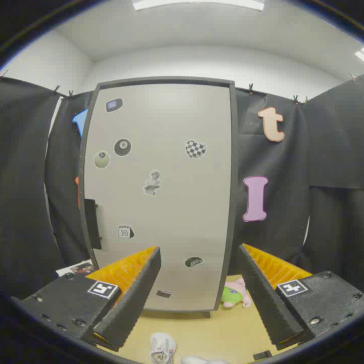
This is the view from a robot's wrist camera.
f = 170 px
Along the viewing direction, how far away is the handle at column 92, row 223? Give it in m. Answer: about 0.366 m
I want to know how far the soft toy at column 236, row 295 is from the camera. Give it in m. Answer: about 0.520 m
Find the difference in distance from the camera, the spot at column 257, row 76 versus the spot at column 212, row 293. Give it in m. Answer: about 0.523 m
Where along the depth axis is the shoe cabinet at column 158, row 197, counting from the camera? Give it in m. Answer: about 0.362 m
